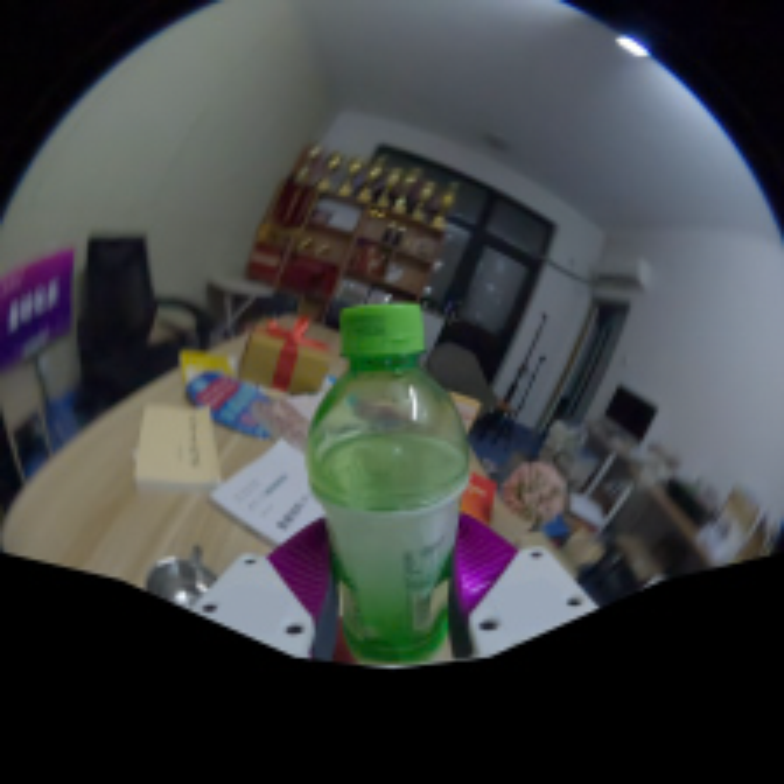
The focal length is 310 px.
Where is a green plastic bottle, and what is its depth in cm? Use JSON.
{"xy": [386, 491], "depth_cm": 8.2}
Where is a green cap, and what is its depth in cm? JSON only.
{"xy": [383, 341], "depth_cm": 8.8}
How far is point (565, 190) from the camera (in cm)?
245.1
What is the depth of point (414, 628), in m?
0.107
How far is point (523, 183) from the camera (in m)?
2.660
